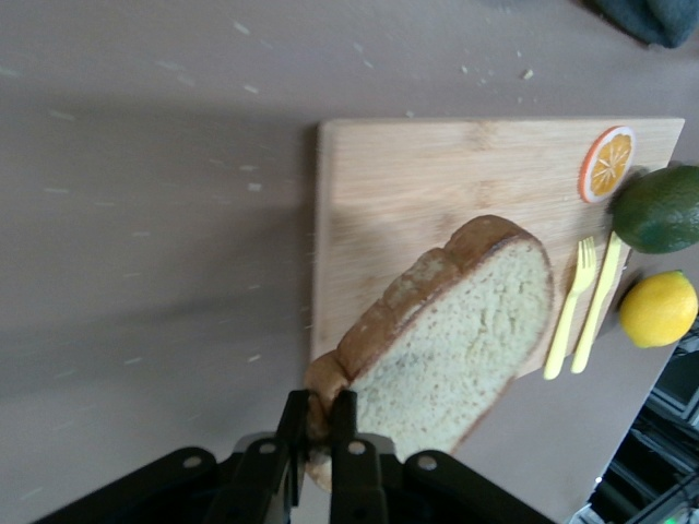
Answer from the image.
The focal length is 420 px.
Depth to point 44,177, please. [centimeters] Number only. 16.6
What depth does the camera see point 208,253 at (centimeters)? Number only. 21.3
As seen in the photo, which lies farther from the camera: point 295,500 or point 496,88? point 496,88
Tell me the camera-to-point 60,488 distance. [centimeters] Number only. 23.0
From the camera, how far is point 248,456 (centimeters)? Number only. 11.4
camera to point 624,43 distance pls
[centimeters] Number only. 29.3
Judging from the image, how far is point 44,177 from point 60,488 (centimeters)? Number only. 17.4
